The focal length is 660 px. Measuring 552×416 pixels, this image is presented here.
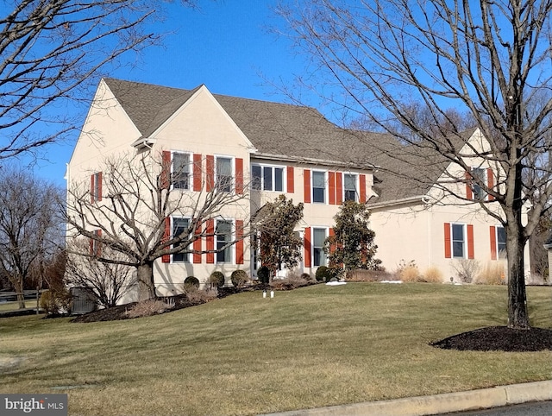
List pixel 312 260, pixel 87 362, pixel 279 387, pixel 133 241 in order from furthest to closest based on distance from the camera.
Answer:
pixel 312 260 → pixel 133 241 → pixel 87 362 → pixel 279 387

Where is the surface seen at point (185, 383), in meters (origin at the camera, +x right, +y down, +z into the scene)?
(-1.15, 2.23, 8.39)

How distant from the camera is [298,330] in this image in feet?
47.4

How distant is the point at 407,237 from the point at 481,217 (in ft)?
11.9

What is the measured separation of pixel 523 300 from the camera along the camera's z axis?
1184 cm

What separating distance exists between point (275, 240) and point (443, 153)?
54.7ft

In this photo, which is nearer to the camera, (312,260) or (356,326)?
(356,326)

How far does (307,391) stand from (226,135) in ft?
69.9

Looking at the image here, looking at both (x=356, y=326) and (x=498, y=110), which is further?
(x=356, y=326)

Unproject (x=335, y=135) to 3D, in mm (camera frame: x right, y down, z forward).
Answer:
(2643, -3222, 29609)

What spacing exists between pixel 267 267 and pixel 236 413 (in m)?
21.0

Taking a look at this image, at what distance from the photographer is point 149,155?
85.1 feet

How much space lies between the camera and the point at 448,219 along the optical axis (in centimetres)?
2998

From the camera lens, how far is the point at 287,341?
42.2 feet

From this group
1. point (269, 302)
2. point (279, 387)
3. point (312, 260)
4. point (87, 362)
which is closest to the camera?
point (279, 387)

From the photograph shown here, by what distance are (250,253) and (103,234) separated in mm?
6384

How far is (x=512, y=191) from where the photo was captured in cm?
1180

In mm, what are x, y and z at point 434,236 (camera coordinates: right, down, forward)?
(6984, 1237, 29203)

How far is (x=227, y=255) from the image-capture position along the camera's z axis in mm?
28062

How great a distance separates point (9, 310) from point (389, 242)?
63.6 ft

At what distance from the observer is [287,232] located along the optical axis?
1107 inches

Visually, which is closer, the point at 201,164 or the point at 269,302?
the point at 269,302

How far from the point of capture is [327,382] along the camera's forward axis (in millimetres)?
8336
